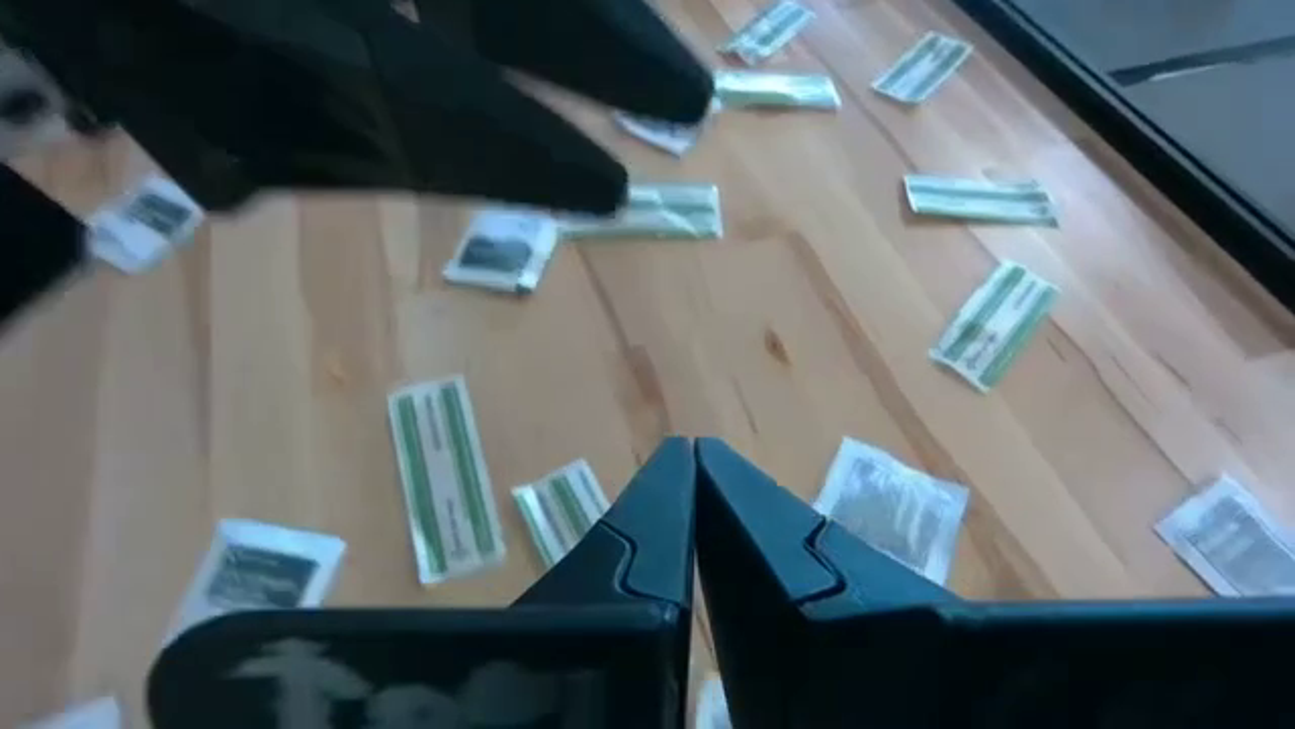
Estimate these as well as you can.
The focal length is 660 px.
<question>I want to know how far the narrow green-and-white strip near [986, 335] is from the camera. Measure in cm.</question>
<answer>I'd estimate 33.0 cm.</answer>
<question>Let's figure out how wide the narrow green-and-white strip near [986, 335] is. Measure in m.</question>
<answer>I'd say 0.034 m.</answer>
